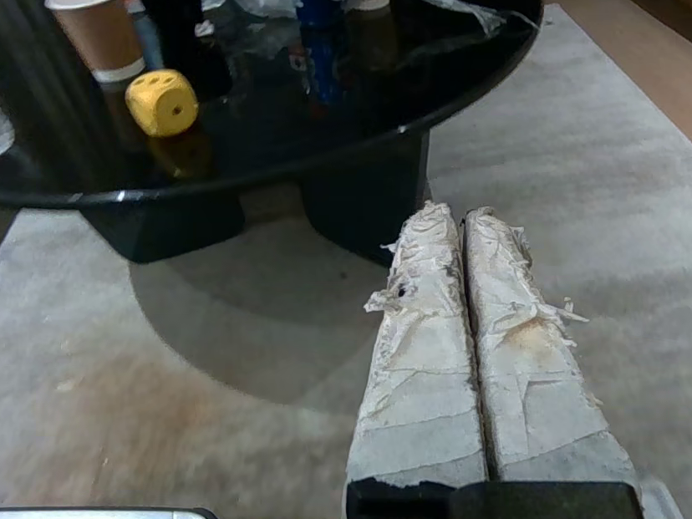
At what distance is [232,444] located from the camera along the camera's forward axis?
0.799 m

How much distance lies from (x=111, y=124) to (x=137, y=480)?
19.16 inches

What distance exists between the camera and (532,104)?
1.312 m

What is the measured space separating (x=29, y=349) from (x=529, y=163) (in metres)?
1.028

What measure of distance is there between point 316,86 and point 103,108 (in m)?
0.245

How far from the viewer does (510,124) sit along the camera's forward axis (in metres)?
1.266

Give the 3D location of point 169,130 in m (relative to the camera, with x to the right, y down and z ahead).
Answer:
(-0.179, -0.132, 0.573)

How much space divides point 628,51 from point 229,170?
140.3cm

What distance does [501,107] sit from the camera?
4.336 feet

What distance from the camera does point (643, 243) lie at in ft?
3.086

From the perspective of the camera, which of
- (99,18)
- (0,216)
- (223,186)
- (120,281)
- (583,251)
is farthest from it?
(0,216)

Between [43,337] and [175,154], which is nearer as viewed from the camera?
[175,154]

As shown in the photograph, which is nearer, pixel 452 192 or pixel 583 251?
pixel 583 251

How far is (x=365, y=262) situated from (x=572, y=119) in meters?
0.664

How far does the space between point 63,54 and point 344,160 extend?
489 mm

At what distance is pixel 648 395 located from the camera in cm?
73.7

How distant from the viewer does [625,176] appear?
42.50 inches

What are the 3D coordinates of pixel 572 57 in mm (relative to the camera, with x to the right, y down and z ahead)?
(643, -576, 1455)

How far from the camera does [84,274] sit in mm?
1104

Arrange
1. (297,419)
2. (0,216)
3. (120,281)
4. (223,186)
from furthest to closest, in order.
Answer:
1. (0,216)
2. (120,281)
3. (297,419)
4. (223,186)

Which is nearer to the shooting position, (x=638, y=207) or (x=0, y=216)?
(x=638, y=207)

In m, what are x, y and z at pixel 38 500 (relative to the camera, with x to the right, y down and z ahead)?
(-0.417, 0.329, 0.785)

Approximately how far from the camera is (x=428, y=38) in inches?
26.79
